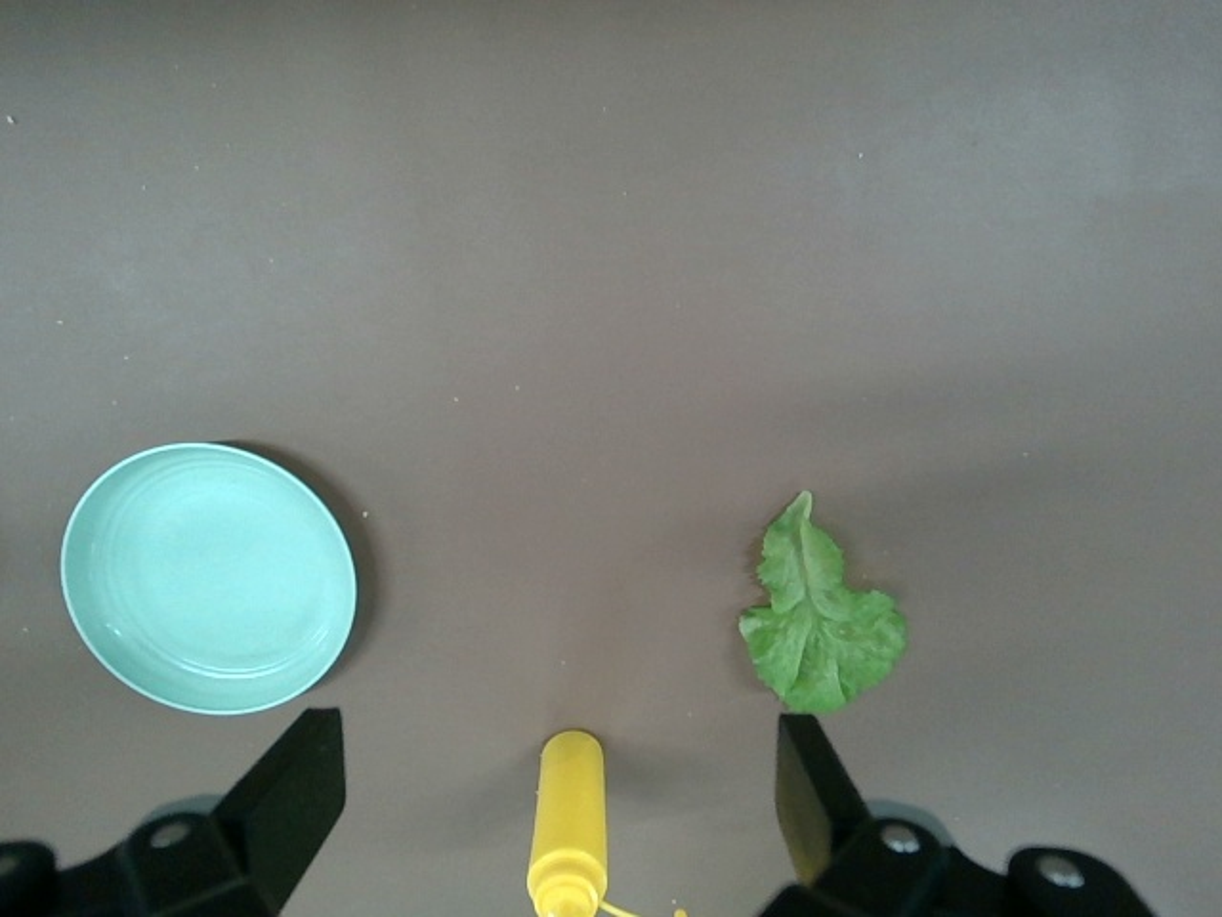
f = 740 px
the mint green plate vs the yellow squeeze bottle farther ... The mint green plate
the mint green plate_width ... 198 mm
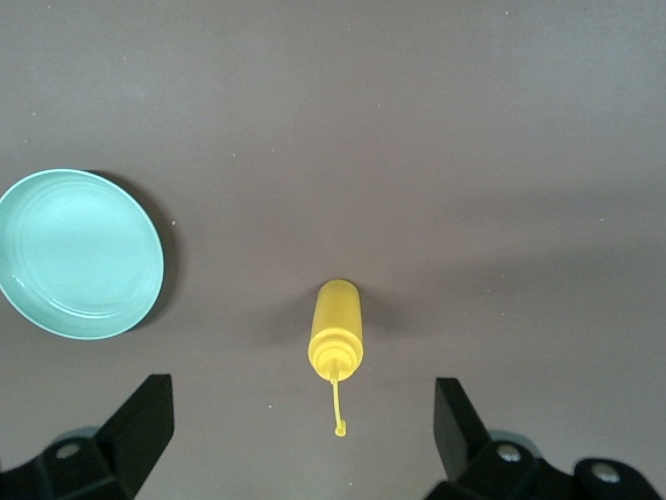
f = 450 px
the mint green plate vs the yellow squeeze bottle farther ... The mint green plate
